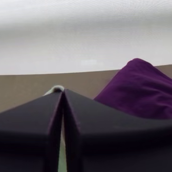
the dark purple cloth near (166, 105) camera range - 34.5 centimetres
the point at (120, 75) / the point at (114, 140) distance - 37.8 centimetres
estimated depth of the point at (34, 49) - 53.9 centimetres
